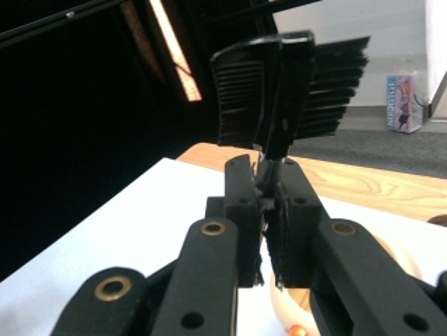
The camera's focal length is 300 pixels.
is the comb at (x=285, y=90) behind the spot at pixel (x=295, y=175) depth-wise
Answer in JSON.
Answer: {"value": false}
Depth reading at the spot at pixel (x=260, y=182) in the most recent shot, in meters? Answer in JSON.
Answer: {"value_m": 0.090}
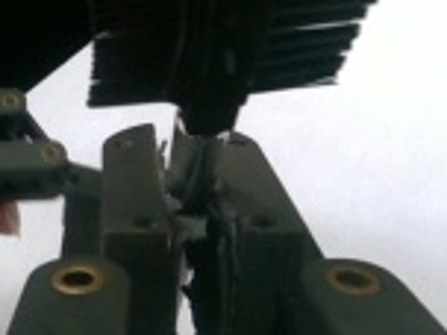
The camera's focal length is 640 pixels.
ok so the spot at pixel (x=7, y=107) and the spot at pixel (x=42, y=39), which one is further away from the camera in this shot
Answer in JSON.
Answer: {"value": "spot at pixel (x=42, y=39)"}
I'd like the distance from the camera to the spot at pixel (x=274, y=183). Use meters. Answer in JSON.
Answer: {"value_m": 0.092}
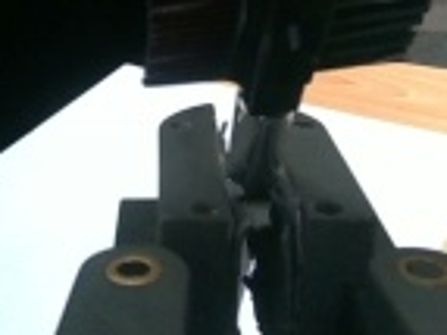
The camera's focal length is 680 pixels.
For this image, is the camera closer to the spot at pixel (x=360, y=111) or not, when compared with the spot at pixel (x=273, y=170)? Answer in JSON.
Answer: {"value": false}
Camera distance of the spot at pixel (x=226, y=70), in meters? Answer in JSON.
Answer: {"value_m": 0.082}
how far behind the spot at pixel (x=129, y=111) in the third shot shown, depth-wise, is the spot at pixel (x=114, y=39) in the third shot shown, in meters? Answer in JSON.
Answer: {"value_m": 0.852}
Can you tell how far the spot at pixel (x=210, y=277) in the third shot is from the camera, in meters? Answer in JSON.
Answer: {"value_m": 0.081}
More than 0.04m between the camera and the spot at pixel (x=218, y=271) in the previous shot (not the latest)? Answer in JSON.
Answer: {"value": true}
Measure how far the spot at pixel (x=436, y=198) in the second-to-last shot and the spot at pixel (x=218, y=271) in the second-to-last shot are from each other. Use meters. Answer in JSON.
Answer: {"value_m": 0.183}
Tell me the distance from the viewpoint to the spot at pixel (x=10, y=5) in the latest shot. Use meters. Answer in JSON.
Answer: {"value_m": 1.264}
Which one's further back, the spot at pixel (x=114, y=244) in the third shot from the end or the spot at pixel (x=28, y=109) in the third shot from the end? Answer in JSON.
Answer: {"value": "spot at pixel (x=28, y=109) in the third shot from the end"}
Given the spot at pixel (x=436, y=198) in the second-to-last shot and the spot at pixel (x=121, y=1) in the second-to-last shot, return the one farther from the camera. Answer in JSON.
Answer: {"value": "spot at pixel (x=436, y=198) in the second-to-last shot"}
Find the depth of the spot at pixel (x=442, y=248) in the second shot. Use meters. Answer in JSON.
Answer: {"value_m": 0.235}
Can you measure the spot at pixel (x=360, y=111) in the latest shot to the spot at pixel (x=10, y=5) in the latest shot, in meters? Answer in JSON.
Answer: {"value_m": 0.937}
